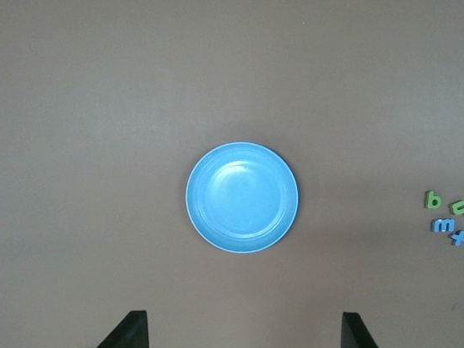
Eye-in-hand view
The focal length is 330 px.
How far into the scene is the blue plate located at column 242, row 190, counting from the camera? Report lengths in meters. 0.601 m from the camera.
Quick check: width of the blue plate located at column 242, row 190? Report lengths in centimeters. The blue plate located at column 242, row 190: about 19.8 cm.
